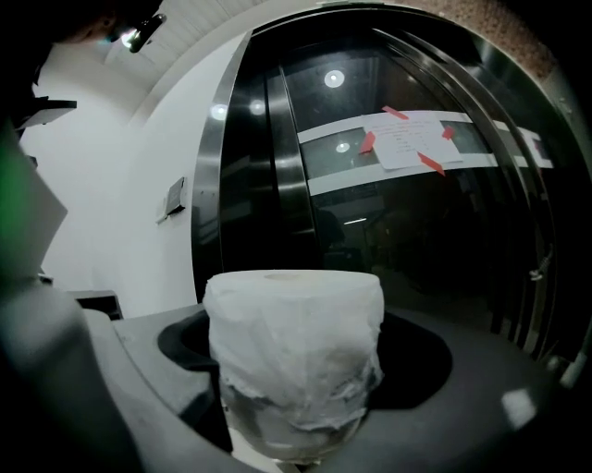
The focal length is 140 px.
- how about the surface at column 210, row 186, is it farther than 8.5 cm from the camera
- yes
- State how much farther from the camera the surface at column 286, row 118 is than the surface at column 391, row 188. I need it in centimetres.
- 11.5 cm
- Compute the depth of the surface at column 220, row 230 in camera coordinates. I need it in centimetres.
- 18.7 cm
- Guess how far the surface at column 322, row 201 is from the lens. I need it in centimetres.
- 37.5 cm
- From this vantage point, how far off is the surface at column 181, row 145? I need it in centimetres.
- 36.4 cm
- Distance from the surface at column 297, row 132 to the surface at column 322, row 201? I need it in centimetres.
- 27.8 cm
